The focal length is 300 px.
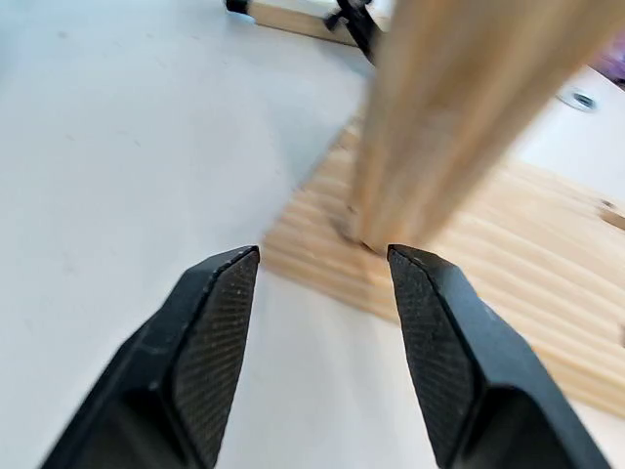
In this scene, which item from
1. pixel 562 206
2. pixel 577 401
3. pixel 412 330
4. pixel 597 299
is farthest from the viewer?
pixel 562 206

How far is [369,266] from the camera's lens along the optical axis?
0.502ft

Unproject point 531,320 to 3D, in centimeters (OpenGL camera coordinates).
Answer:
(10.5, -4.0, -14.8)

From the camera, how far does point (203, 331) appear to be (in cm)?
6.1

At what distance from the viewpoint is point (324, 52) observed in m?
0.29

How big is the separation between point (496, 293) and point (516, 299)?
0.41 inches

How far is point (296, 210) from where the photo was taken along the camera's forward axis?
16.9cm

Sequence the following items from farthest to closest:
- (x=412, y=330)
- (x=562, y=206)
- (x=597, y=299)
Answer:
(x=562, y=206)
(x=597, y=299)
(x=412, y=330)

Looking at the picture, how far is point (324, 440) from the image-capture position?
0.346 feet

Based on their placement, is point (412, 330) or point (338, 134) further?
point (338, 134)

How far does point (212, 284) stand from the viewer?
0.222 ft

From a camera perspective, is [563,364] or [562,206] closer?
[563,364]

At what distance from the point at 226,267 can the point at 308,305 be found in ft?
0.22

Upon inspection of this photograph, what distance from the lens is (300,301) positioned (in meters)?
0.14

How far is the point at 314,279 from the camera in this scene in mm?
145

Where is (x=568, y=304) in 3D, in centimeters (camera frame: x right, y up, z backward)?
(13.2, -3.4, -15.8)

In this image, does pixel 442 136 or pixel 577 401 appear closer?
pixel 442 136

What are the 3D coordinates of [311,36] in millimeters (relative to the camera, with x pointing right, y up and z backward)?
(-10, 209, -305)

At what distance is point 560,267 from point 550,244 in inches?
0.67

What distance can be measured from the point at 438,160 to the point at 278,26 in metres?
0.29

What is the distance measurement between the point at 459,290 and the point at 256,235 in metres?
0.11

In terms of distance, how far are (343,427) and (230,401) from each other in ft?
0.17

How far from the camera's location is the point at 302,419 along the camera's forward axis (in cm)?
10.8
